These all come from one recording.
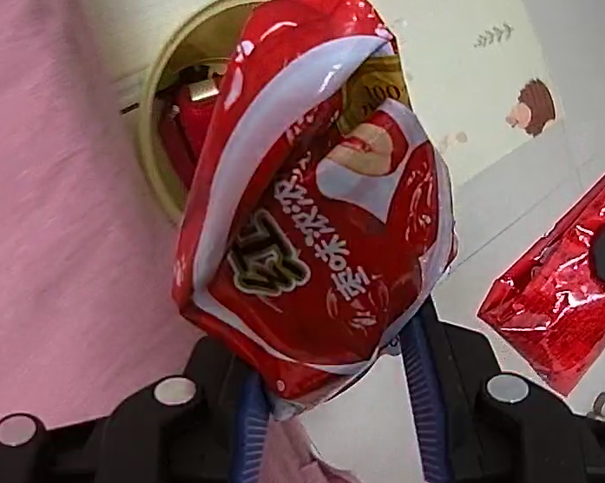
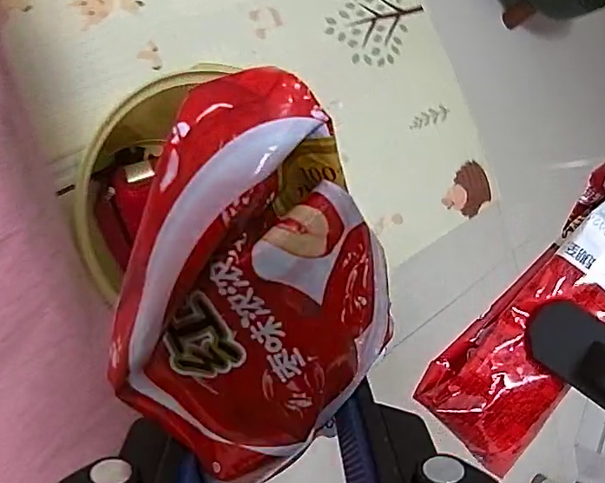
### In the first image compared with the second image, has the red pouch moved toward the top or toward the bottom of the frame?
toward the top

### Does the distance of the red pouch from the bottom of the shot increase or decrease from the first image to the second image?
decrease

